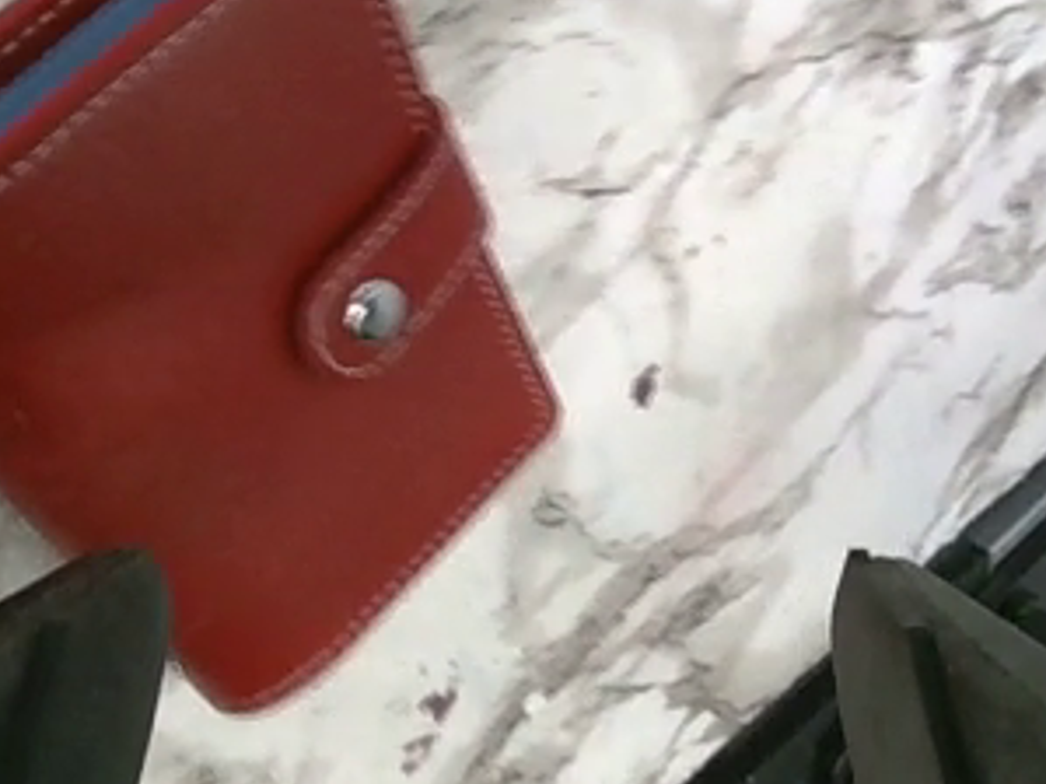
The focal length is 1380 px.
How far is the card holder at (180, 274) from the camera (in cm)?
18.2
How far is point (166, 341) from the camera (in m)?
0.174
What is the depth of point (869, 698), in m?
0.143
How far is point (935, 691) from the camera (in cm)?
11.8
